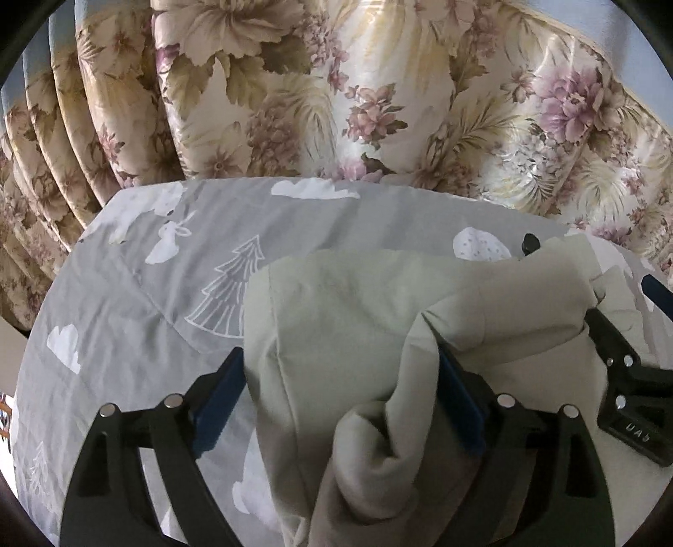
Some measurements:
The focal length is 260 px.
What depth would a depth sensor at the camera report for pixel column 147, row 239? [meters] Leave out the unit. 0.185
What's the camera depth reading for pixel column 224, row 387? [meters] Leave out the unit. 0.085
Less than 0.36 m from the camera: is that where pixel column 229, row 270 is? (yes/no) yes
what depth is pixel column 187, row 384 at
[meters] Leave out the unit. 0.119
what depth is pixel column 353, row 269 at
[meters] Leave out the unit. 0.117
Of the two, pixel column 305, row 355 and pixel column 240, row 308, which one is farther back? pixel column 240, row 308
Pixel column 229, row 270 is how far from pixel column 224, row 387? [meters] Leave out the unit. 0.099
